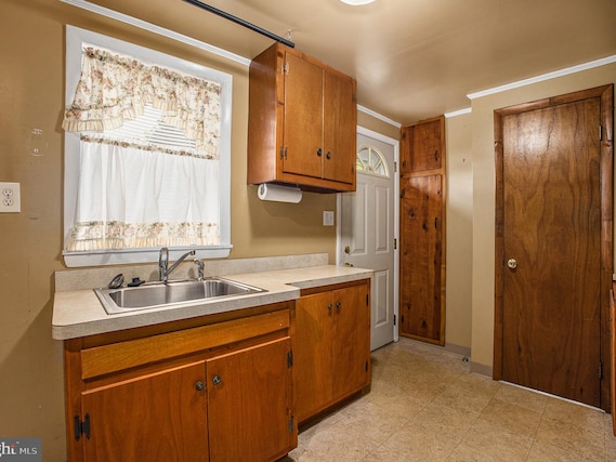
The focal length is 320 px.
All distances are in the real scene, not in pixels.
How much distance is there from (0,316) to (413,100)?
3205 mm

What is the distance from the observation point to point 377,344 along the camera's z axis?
331 centimetres

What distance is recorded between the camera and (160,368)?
1276 millimetres

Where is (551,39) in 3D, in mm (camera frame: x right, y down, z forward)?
(1512, -1188, 1974)

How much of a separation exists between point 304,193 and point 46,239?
1.67m

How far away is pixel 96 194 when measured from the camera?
1701 mm

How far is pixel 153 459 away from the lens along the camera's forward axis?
1242mm

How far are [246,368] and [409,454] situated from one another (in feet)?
3.49

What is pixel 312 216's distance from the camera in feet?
8.83

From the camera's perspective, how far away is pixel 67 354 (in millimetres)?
1088

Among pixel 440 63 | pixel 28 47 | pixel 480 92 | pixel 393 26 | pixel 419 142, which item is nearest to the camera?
pixel 28 47

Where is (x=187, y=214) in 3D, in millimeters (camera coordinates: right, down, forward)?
(-752, -101, 2030)

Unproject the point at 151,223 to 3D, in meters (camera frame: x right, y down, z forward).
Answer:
(-0.91, -0.04, 1.88)

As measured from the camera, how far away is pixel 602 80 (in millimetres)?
2216

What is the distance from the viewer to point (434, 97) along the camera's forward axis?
9.46 ft

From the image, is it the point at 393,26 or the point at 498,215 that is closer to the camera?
the point at 393,26

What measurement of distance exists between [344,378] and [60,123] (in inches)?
85.9

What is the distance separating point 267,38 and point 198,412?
2.06m

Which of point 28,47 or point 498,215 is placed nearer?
point 28,47

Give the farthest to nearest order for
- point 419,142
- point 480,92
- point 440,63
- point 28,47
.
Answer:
1. point 419,142
2. point 480,92
3. point 440,63
4. point 28,47

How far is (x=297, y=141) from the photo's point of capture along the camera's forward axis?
82.7 inches

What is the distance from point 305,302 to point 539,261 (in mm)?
1886

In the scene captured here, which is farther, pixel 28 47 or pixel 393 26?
pixel 393 26
